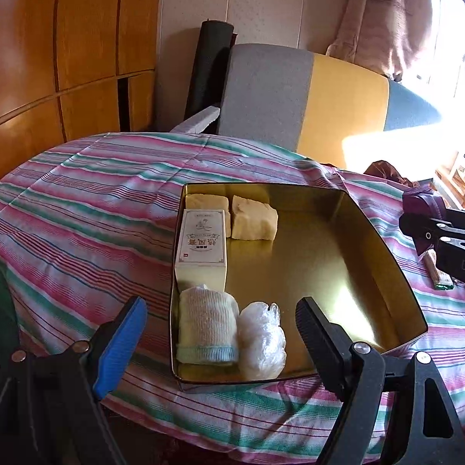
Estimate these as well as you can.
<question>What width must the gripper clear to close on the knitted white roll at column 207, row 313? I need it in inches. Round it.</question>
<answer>The knitted white roll at column 207, row 313: about 2 in.</answer>
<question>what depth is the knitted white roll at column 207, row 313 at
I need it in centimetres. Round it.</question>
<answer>Around 20 cm.</answer>
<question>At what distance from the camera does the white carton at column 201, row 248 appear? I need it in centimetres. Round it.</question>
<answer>The camera is 25 cm from the white carton at column 201, row 248.</answer>
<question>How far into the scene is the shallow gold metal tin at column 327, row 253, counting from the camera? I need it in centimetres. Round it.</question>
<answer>It's about 33 cm away.</answer>
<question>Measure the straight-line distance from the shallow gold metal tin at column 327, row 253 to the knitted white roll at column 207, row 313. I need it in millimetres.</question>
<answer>About 219 mm apart.</answer>
